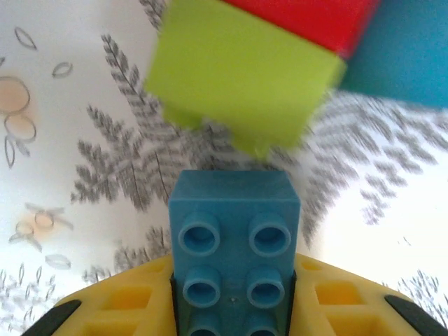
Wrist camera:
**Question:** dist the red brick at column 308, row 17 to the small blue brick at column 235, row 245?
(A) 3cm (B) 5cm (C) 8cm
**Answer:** (B)

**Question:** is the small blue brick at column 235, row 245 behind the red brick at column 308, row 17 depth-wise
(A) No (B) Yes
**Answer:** (B)

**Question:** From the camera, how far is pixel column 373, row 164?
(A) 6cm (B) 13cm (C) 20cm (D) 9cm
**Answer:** (D)

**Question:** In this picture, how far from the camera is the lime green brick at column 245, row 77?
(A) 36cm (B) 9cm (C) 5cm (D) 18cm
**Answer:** (C)

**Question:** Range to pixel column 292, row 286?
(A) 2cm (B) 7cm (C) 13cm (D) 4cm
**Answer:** (B)

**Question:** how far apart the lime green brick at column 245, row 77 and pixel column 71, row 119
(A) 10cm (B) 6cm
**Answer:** (B)

